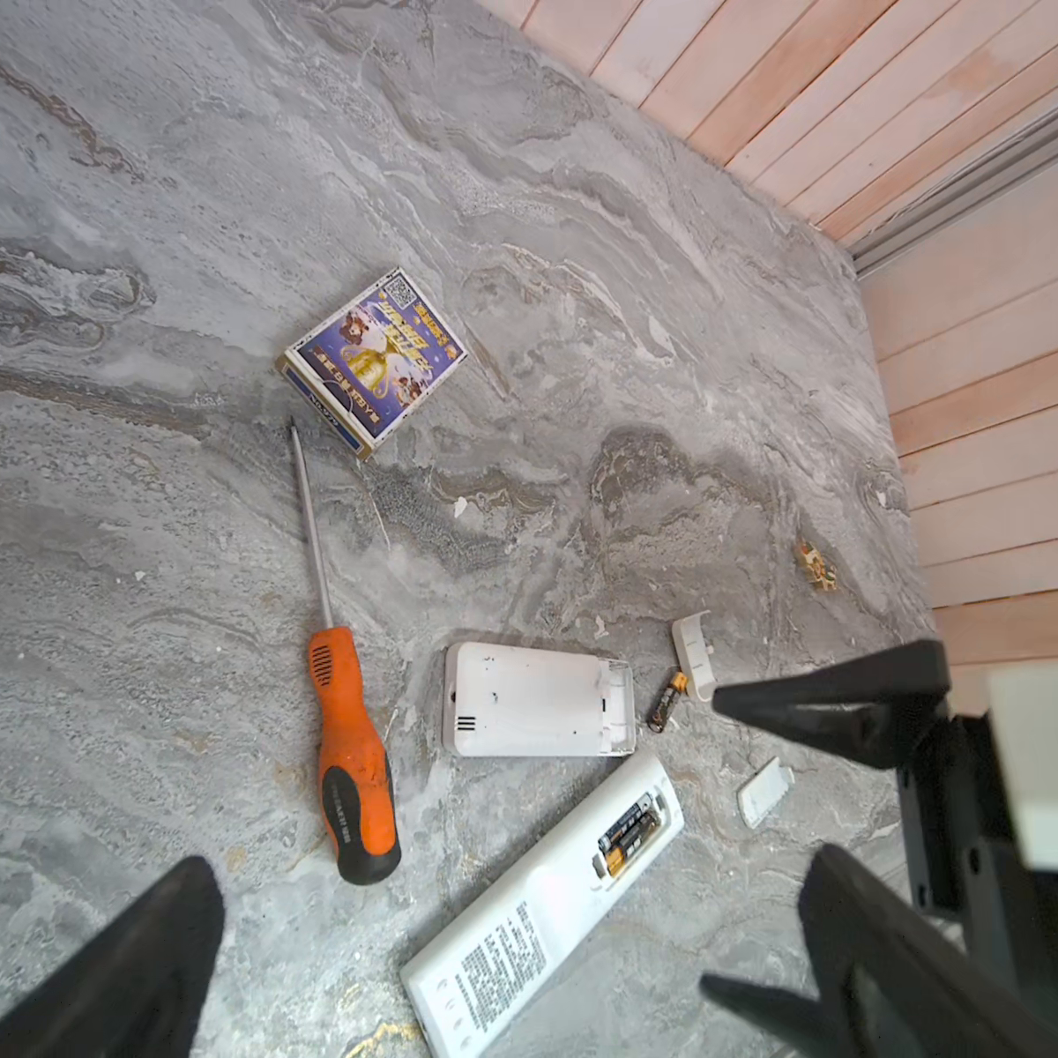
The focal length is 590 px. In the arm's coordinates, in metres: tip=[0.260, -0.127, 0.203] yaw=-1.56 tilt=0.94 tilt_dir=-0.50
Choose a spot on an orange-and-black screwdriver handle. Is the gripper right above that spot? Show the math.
Orange-and-black screwdriver handle: pixel (359, 806)
Where the gripper would land: (245, 808)
Gap right in the picture ≈ 0.038 m
Gap up in the picture ≈ 0.001 m
Picture right, in the arm's axes = (cos(yaw), sin(yaw)) = (cos(-1.56), sin(-1.56)) = (0.011, -1.000)
Picture up, in the arm's axes = (-sin(yaw), cos(yaw)) = (1.000, 0.011)
Move = gap right · picture right + gap up · picture up = 0.038 · (0.011, -1.000) + 0.001 · (1.000, 0.011) = (0.001, -0.038) m
Goal = tip + move = (0.260, -0.127) + (0.001, -0.038) = (0.261, -0.165) m
Length of the move = √(0.001² + (-0.038)²) = 0.038 m
Lined up (within 0.02 m)? 0.038 ≥ 0.02, so no
